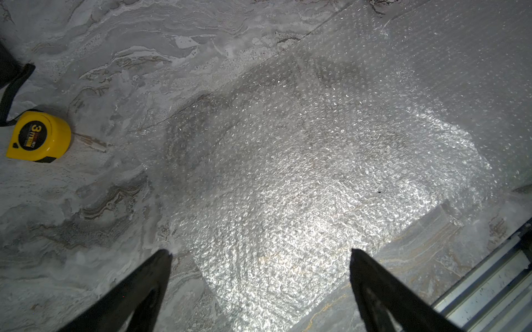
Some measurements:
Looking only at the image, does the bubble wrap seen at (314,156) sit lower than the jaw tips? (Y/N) N.
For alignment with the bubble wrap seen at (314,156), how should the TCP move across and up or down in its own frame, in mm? Right by 76mm; down by 31mm.
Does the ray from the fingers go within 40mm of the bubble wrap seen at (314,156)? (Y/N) N.
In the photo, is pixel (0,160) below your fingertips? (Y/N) N.
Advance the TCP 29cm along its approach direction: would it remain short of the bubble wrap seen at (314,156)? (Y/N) N.
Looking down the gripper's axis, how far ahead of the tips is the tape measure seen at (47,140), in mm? 150mm.
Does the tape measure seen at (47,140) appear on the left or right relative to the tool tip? Left.
